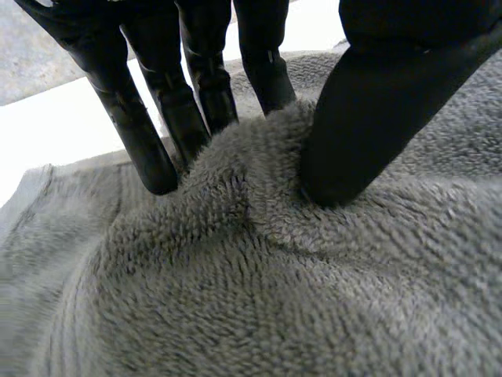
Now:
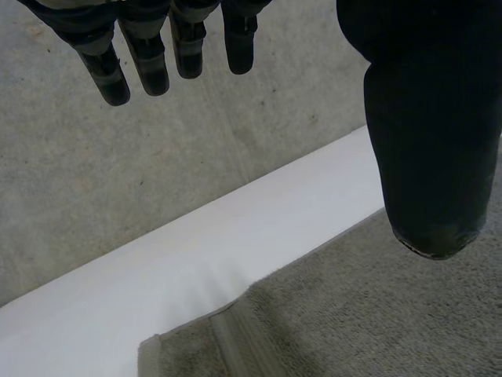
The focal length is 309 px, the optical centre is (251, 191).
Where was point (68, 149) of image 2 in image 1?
out of view
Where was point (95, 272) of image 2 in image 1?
out of view
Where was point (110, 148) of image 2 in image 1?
out of view
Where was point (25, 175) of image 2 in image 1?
out of view
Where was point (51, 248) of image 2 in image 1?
out of view
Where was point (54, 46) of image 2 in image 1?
out of view
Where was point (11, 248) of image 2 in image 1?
out of view
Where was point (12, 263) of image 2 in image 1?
out of view
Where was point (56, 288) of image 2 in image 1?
out of view
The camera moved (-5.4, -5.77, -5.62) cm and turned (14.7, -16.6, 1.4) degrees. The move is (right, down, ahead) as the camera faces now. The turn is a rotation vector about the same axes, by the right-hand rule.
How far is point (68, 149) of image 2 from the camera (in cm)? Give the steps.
Same point in image 1: out of view, so can't triangulate
Depth by eye ≈ 56.4 cm
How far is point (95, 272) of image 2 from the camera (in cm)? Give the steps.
Same point in image 1: out of view, so can't triangulate
Depth by eye ≈ 54.9 cm
